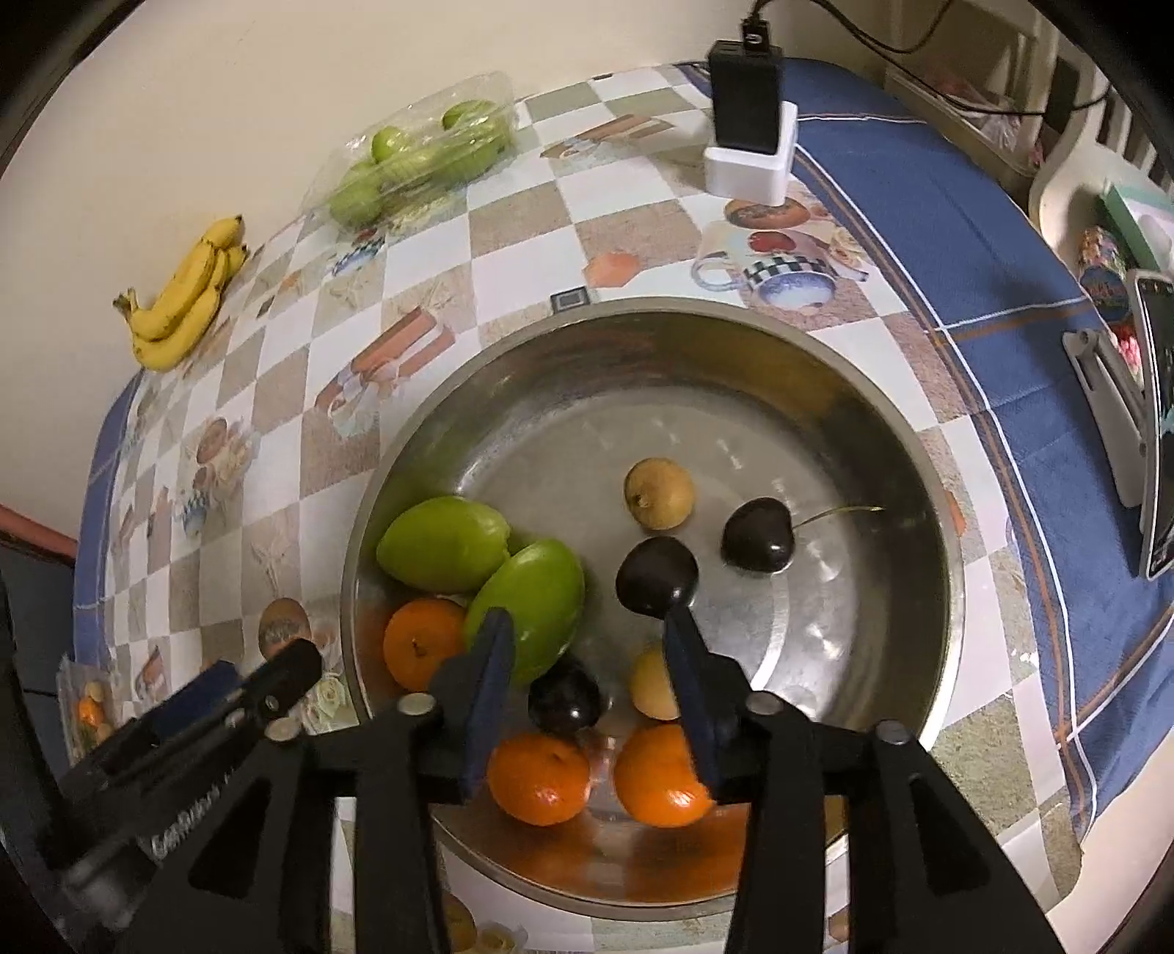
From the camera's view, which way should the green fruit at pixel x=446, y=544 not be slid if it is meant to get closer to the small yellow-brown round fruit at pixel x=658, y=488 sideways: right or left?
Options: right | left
left
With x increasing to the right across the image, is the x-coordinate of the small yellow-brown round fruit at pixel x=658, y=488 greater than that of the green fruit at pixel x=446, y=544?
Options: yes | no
yes
